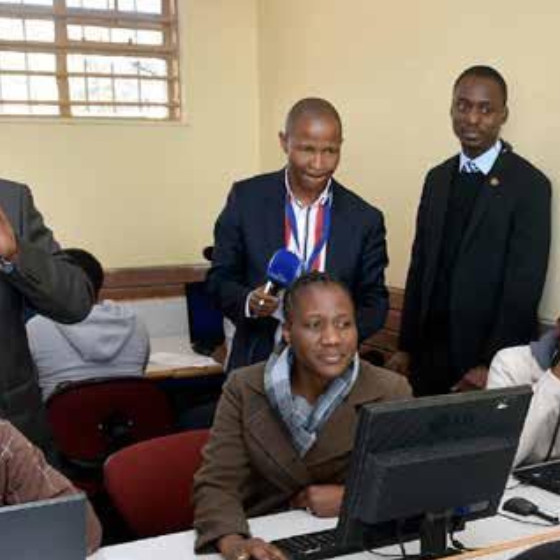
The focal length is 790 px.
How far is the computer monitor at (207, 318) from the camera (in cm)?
414.8
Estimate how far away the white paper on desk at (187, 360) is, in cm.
365.2
